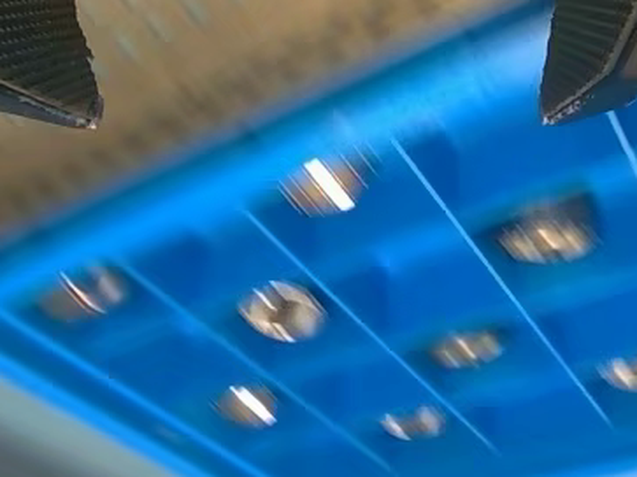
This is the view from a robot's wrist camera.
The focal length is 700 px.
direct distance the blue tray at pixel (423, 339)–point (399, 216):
6.9 centimeters
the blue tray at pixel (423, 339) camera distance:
29.4 centimeters
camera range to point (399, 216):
25.0 centimeters
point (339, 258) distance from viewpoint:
25.8 centimeters
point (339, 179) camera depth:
25.1 centimeters
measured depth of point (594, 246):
26.0 centimeters
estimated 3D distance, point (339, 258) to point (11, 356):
14.3 centimeters
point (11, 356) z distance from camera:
29.8 centimeters
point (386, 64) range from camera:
20.5 centimeters
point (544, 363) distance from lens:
30.5 centimeters
